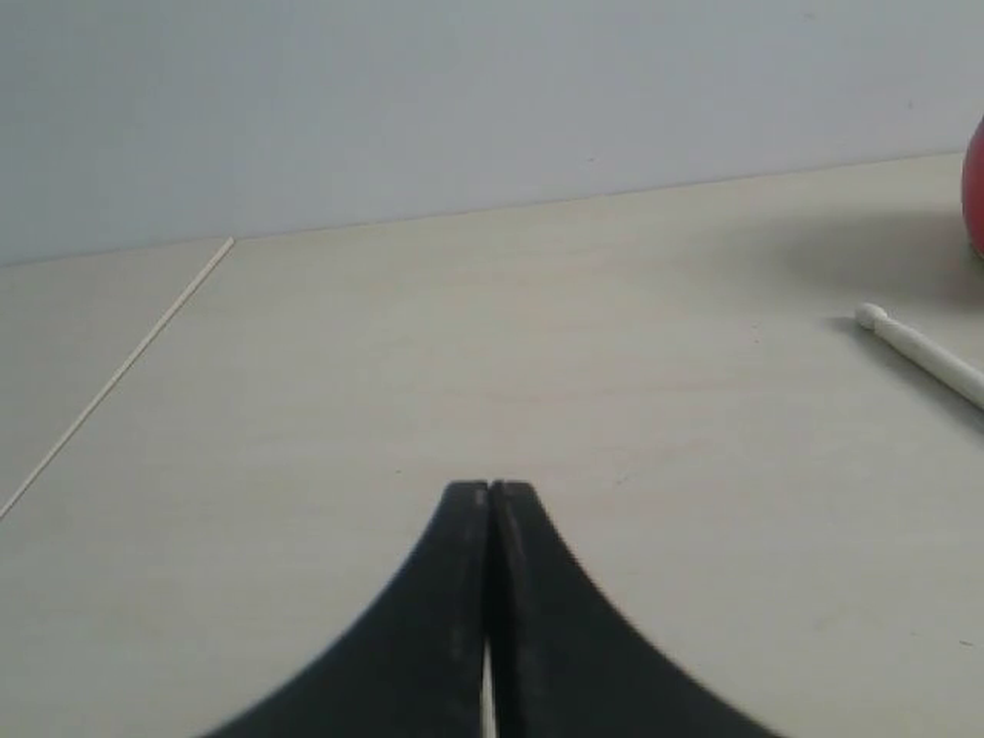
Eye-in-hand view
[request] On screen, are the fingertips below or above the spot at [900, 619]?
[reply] Above
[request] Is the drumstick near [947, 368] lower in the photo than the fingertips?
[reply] No
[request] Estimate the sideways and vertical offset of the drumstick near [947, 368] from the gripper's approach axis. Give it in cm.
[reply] Right by 24.0 centimetres / down by 8.6 centimetres
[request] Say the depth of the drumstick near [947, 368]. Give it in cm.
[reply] 40.4 centimetres
